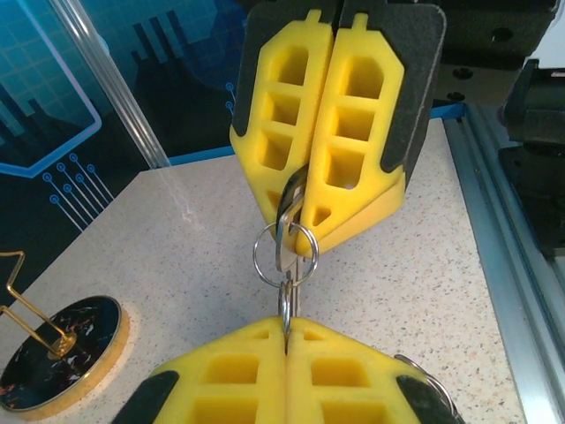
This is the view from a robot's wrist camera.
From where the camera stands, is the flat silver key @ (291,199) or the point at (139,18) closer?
The flat silver key @ (291,199), by the look of it.
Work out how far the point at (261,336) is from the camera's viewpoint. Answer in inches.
Roughly 3.2 inches.
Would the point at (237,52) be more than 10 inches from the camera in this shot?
yes
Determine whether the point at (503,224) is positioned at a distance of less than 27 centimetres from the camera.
no
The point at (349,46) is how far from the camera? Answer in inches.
3.5 inches from the camera.
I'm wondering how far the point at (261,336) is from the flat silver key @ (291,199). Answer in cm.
About 3.7 centimetres apart.
